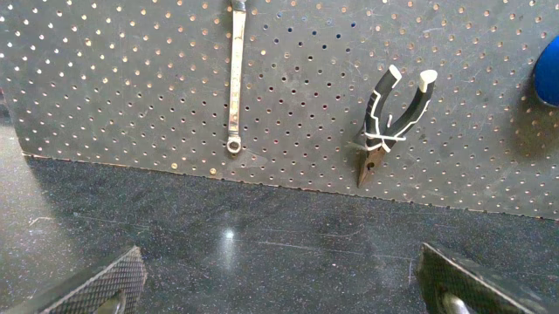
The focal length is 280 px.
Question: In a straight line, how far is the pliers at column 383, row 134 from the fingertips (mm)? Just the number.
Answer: 260

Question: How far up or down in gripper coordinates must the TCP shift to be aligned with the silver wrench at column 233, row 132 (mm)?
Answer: 54 down

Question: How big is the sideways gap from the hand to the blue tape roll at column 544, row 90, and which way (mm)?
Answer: 273 right

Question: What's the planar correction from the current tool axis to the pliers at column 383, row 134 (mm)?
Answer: 108 right / 44 down

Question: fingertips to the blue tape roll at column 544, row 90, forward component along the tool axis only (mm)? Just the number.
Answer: 247

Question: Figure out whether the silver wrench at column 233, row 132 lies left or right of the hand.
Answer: left

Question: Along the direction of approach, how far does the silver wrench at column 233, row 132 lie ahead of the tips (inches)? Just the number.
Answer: 10.0

